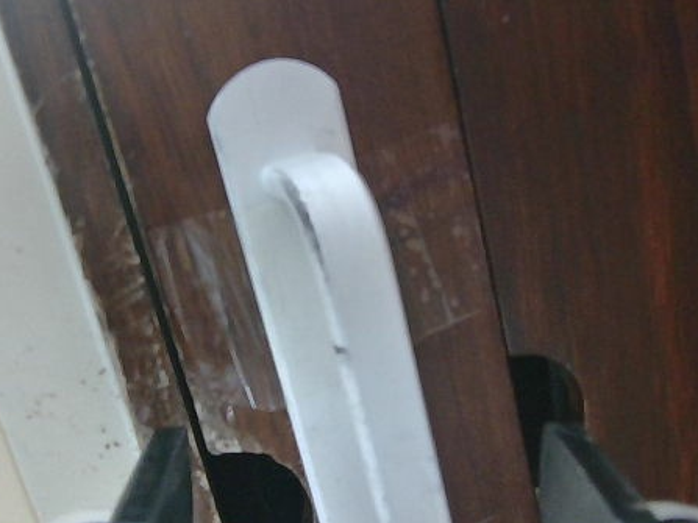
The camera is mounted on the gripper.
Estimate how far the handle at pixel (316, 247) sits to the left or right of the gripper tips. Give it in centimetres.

1.1 cm to the left

